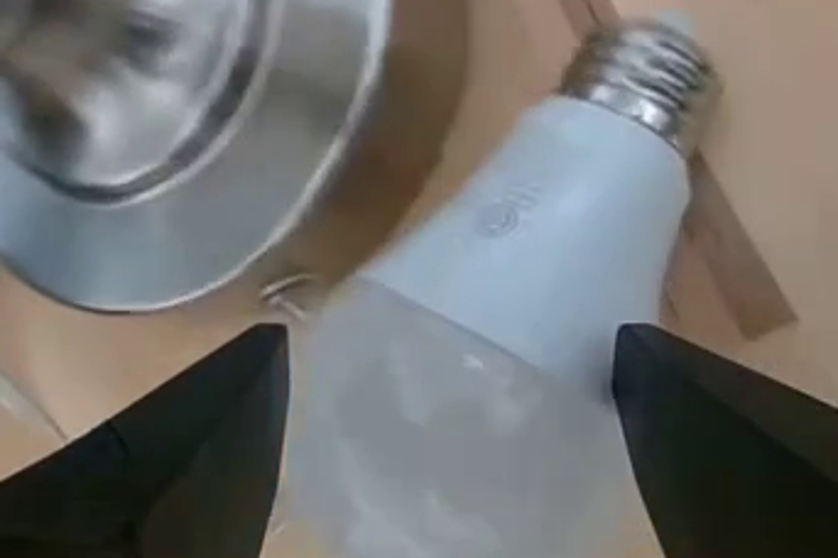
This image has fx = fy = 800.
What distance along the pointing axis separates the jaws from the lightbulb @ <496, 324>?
0.3 inches

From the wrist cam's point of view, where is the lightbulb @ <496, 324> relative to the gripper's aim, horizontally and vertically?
right: 0.2 inches, up: 0.1 inches

